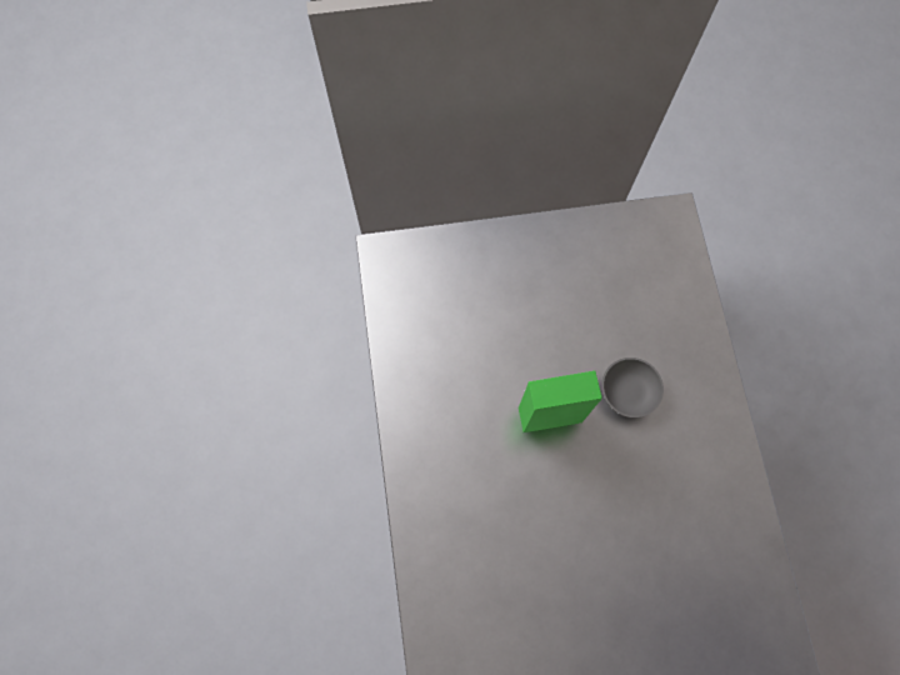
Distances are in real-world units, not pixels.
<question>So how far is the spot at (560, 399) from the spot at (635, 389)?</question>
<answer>About 21.0 cm</answer>
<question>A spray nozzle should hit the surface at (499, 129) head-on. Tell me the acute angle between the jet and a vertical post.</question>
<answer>About 90 deg</answer>
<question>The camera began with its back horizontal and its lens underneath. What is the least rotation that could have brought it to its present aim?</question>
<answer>About 18 deg</answer>
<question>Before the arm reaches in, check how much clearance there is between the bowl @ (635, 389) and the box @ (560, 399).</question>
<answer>About 3.3 cm</answer>
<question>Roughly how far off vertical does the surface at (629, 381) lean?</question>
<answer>About 89 deg</answer>
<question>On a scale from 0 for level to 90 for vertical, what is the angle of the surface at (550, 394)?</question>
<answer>About 0 deg</answer>
